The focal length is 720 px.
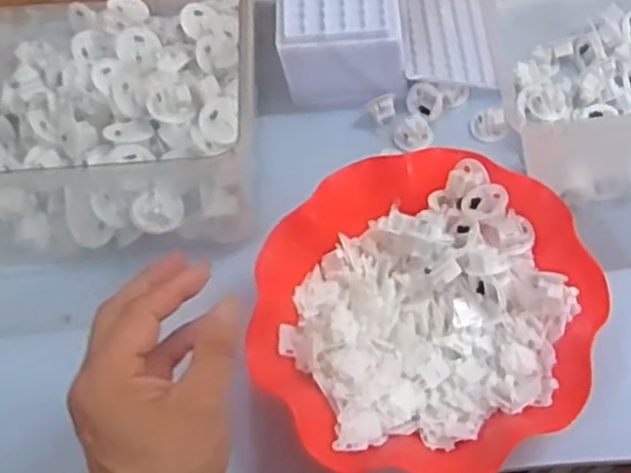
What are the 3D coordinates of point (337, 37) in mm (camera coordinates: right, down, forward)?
(20, -154, 568)

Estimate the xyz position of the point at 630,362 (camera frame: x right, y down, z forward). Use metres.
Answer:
(0.225, 0.091, 0.485)

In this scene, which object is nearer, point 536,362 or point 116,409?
point 116,409

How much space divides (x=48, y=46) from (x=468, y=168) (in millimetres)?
390

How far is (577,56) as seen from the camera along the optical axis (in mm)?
600

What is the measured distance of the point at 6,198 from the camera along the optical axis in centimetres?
58.2

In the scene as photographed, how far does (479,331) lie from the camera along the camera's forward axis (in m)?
0.478

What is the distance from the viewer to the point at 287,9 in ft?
1.926

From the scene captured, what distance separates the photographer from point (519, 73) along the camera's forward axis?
1.931ft

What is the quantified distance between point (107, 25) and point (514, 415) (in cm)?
46.4

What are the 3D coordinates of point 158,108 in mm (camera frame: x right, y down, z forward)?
(-103, -90, 543)

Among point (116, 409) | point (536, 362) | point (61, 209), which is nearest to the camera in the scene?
point (116, 409)

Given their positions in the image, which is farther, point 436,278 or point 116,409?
point 436,278

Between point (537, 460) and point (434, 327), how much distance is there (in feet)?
0.377

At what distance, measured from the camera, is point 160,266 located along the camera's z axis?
0.440 metres

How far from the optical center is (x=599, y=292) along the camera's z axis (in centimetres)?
45.2

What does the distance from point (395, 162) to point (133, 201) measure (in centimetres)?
18.3

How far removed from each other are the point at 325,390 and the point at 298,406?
0.022 m

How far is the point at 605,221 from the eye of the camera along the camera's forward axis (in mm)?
529

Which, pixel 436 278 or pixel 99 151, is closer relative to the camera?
pixel 436 278

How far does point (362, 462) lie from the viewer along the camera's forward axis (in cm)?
42.8

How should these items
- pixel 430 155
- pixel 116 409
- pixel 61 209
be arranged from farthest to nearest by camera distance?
pixel 61 209, pixel 430 155, pixel 116 409

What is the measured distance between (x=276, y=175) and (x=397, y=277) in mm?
167
